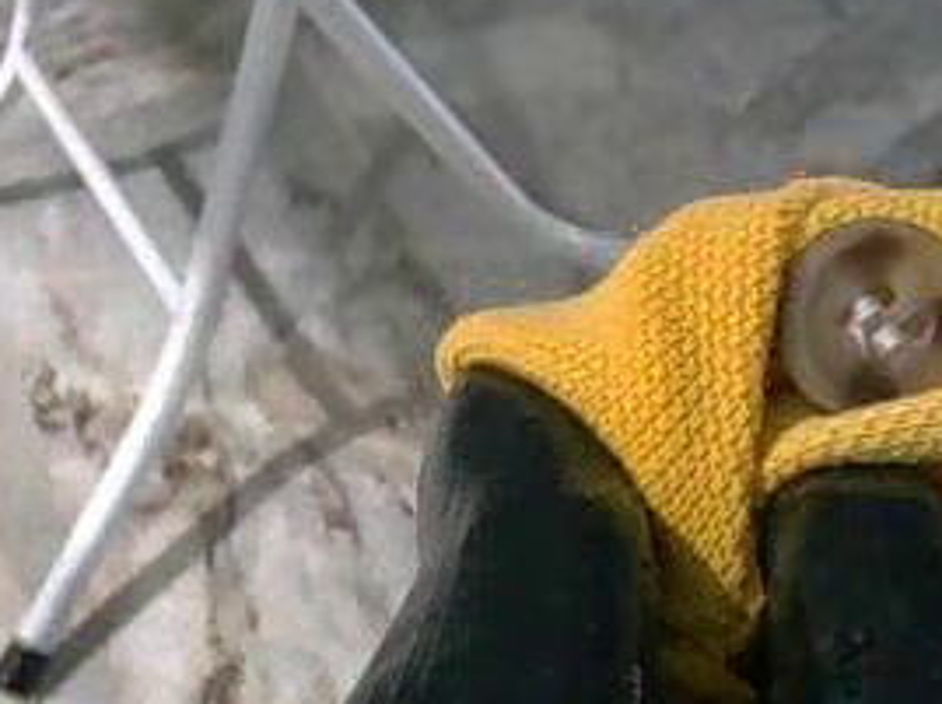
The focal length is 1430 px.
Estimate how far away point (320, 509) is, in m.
0.954
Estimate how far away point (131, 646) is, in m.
0.888
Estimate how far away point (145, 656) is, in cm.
88.4
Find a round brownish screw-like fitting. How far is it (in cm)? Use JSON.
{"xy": [880, 323], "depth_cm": 8.3}
